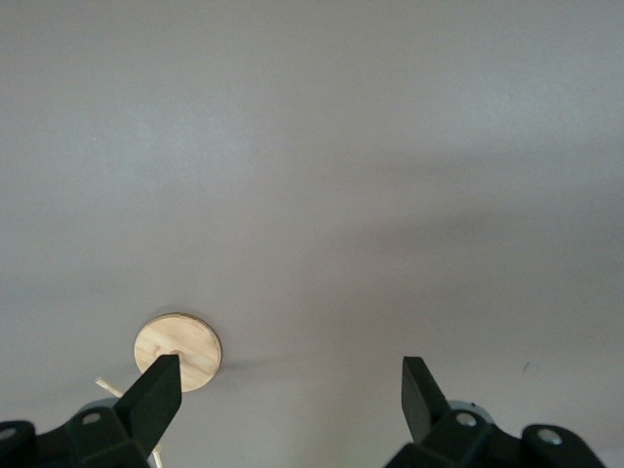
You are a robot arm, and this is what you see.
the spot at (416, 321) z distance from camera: 58 centimetres
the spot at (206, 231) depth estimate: 55 centimetres
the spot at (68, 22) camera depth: 49 centimetres
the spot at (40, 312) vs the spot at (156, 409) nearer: The spot at (156, 409)
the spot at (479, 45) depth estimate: 50 centimetres
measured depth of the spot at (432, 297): 57 centimetres
